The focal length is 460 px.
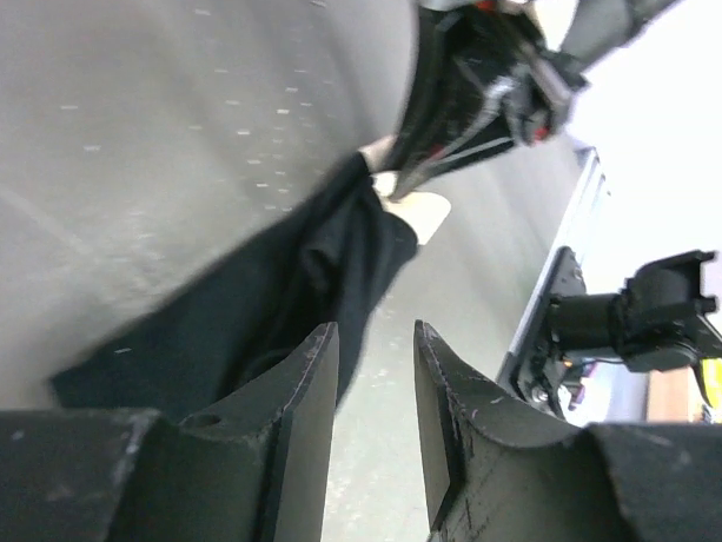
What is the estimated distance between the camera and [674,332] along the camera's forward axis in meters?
0.356

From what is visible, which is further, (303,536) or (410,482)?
(410,482)

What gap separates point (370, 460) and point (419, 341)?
176 millimetres

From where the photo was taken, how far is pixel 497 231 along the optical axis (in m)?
0.417

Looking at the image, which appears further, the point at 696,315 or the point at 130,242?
the point at 696,315

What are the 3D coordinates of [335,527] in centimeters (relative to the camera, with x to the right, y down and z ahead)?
(-1.4, 14.1, 25.0)

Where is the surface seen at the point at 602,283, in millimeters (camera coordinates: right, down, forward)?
(327, 17, 612)

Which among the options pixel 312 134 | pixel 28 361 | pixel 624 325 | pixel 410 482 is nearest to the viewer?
pixel 28 361

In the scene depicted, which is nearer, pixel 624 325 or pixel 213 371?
pixel 213 371

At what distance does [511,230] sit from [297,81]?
0.851ft

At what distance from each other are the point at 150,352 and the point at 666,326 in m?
0.369

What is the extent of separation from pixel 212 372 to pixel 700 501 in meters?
0.189

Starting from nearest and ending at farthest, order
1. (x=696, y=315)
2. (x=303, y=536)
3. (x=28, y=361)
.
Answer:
(x=303, y=536) → (x=28, y=361) → (x=696, y=315)

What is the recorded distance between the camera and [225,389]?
19.9cm

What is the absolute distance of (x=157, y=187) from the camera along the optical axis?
200 millimetres

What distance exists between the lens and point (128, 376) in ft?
0.565

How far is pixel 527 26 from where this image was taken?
17.0cm

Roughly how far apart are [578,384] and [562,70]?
0.408 meters

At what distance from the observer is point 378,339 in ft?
0.951

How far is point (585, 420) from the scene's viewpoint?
50.4 cm

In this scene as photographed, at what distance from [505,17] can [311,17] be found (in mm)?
146

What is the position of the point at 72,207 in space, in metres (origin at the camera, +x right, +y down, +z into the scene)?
(-0.110, -0.024, 0.176)

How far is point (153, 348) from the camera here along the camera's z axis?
180 millimetres
